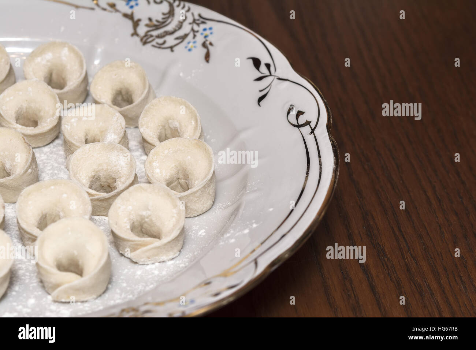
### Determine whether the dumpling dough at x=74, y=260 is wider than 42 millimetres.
No.

